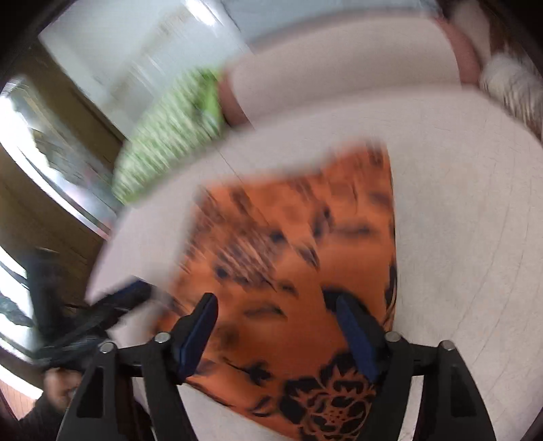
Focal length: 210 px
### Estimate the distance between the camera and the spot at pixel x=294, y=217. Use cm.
19.9

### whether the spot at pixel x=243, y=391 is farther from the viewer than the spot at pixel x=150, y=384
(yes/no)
yes

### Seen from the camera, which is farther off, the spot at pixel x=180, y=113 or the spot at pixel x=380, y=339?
spot at pixel x=180, y=113

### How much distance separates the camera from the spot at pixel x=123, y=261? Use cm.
49.4

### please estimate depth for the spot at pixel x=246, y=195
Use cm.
25.4

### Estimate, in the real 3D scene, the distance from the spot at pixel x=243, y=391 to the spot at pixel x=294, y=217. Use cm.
15.7

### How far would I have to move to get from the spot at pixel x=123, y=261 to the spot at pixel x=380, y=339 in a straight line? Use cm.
64.4

